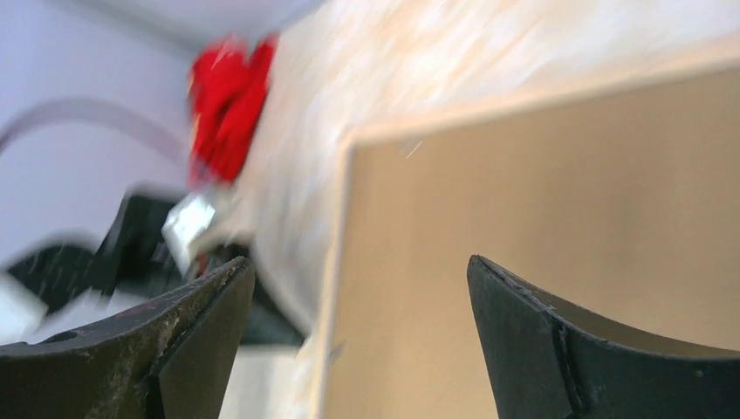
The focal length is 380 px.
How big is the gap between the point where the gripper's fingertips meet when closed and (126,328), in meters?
0.085

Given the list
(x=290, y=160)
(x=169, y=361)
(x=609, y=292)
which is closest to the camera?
(x=169, y=361)

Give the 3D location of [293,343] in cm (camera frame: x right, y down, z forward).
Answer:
(-7.7, 13.2, 37.7)

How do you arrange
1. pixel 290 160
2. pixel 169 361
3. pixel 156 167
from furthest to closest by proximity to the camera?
pixel 156 167 > pixel 290 160 > pixel 169 361

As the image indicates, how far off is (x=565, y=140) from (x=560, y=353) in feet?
0.713

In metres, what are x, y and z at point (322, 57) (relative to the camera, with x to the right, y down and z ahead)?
(-0.065, -0.208, 0.506)

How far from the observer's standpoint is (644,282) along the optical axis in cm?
21.5

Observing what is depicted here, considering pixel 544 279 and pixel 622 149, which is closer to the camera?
pixel 622 149

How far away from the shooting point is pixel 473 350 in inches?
11.19

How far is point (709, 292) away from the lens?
0.195 m

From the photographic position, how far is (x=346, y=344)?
0.383 m

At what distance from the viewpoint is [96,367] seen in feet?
0.207

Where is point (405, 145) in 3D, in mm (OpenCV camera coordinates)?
(34, -65, 368)

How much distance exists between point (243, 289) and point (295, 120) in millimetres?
426

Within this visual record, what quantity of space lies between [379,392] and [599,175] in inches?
10.05

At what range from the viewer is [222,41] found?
70.6 cm

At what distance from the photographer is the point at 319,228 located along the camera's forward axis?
446 mm

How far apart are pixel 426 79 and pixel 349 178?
13.2 cm

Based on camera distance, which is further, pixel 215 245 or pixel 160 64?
pixel 160 64

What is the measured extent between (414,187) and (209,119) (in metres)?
0.420

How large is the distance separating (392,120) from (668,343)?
33.9 centimetres

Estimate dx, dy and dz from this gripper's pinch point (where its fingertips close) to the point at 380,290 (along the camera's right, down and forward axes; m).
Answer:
(0.013, 0.054, 0.213)

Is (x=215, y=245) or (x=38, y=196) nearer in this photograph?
(x=215, y=245)

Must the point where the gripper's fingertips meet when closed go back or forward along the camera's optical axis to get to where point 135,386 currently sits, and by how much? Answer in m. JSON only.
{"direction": "back", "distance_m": 0.075}

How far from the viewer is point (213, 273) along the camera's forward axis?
0.393ft

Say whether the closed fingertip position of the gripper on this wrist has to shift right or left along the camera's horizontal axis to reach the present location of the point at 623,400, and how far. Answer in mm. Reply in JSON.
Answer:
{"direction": "right", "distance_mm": 46}

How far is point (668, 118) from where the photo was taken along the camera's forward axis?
0.219 meters
